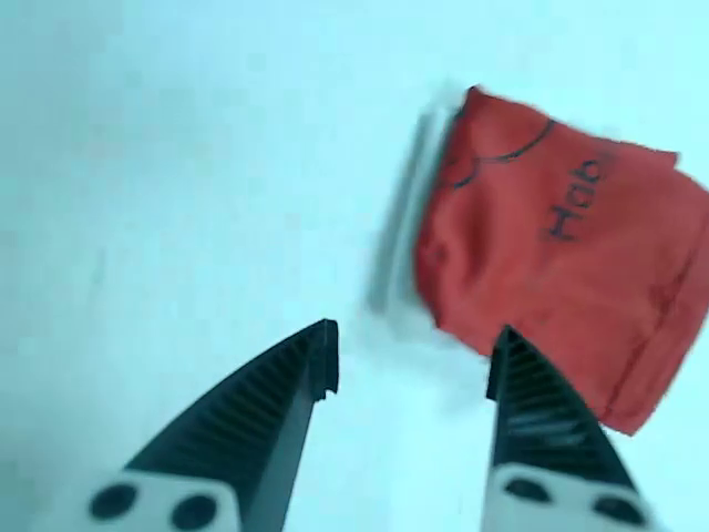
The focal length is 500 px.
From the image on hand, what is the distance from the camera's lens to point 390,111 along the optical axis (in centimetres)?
30.0

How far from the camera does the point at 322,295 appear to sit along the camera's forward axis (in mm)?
292

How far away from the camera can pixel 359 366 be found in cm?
29.4

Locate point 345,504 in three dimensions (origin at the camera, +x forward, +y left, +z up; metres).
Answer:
(0.291, 0.012, -0.139)

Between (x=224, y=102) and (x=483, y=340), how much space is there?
19.6cm

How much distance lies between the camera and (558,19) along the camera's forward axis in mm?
318

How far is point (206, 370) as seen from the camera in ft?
0.93

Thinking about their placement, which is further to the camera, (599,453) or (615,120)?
(615,120)

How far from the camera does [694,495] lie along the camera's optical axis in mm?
320

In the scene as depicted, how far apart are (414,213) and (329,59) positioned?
0.10m

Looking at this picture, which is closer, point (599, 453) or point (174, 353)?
point (599, 453)

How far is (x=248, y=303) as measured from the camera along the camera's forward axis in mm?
287

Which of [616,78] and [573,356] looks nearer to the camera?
[573,356]

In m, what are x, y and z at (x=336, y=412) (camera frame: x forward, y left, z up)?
(0.292, 0.017, -0.086)

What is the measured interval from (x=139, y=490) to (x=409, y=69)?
0.924 feet

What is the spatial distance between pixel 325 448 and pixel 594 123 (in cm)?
26.0

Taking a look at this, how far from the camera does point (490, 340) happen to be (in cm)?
25.5
